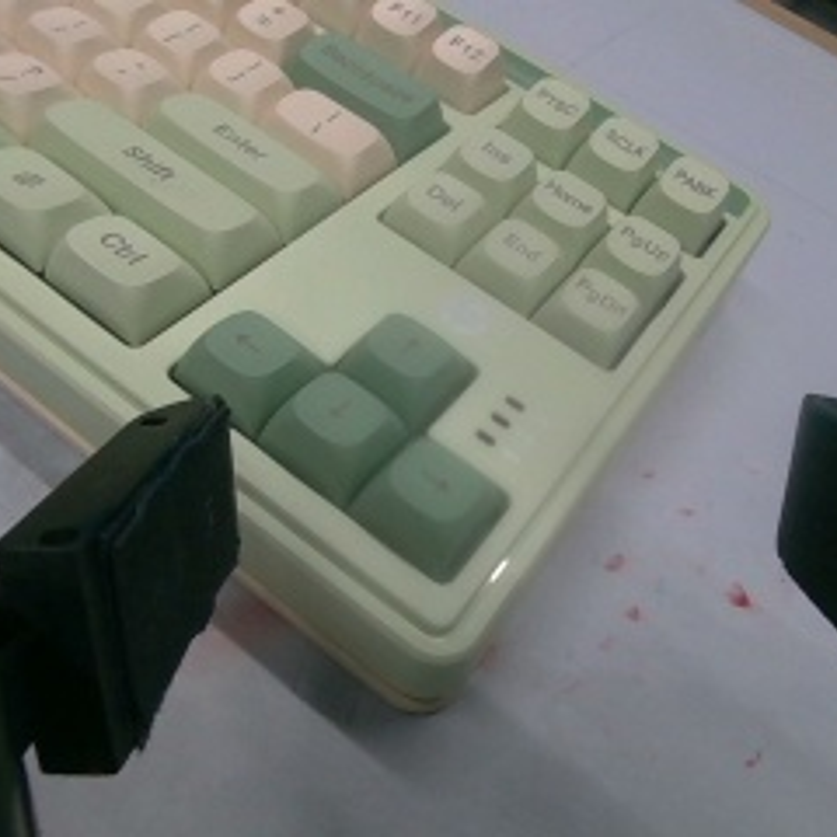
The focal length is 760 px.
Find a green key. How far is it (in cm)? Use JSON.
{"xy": [340, 68], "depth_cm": 17.2}
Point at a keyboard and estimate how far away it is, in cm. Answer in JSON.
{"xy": [287, 207], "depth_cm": 14.7}
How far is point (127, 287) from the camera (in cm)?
12.5
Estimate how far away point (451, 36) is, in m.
0.18
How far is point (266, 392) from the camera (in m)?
0.12
